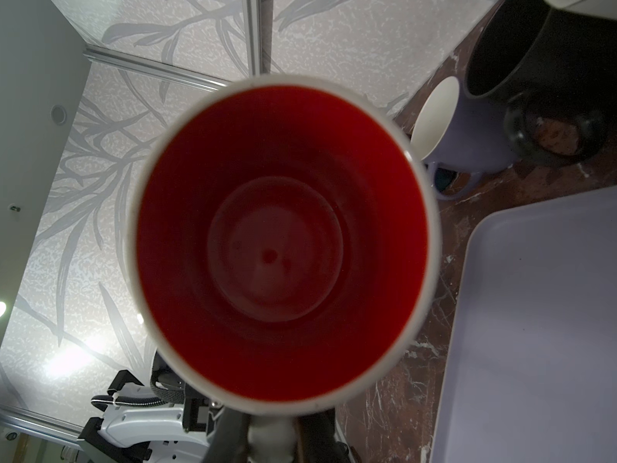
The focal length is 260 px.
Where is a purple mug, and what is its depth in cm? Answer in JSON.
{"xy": [457, 139], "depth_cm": 27.2}
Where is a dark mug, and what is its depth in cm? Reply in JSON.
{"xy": [562, 65], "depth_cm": 17.5}
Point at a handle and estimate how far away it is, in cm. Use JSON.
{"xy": [537, 153], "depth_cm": 19.1}
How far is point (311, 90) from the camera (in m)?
0.071
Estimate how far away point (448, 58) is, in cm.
47.8
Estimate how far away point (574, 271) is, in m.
0.200
